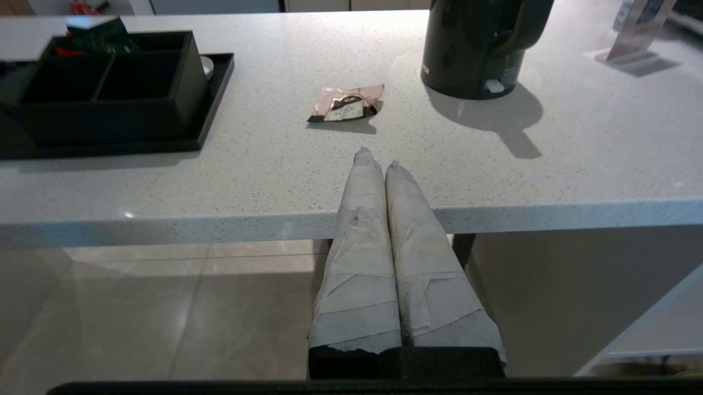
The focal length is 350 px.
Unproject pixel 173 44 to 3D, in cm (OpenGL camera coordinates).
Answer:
(-21.7, 18.9, -43.3)

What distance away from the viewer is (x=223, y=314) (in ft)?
4.07

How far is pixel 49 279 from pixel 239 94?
131.4 centimetres

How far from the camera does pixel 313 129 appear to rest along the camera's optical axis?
0.43m

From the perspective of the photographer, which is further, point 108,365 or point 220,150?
point 108,365

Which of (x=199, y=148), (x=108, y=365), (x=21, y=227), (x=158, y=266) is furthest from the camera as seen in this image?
(x=158, y=266)

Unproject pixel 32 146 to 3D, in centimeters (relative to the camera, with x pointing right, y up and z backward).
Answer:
(-34.3, 5.7, -38.2)

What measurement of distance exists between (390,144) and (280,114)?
0.15 metres

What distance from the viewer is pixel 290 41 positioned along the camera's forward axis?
2.057ft

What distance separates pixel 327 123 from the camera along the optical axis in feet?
1.46

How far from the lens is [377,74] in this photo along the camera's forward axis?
53.9 cm

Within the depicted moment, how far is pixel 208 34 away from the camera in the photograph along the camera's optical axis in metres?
0.65

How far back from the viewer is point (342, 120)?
44.5cm

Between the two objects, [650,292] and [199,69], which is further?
[650,292]

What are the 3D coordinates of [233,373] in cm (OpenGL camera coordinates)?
(-36.7, -54.3, -110.6)

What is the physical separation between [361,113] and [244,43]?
1.034ft

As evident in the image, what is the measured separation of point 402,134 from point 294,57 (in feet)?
0.89

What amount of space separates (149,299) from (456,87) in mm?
1283

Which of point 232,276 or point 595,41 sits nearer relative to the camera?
point 595,41

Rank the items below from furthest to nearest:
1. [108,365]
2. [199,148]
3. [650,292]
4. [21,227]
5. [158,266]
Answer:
[158,266] > [108,365] > [650,292] > [199,148] > [21,227]

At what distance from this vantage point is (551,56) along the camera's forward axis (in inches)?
22.80

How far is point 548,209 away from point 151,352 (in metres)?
1.26

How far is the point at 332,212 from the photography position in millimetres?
331
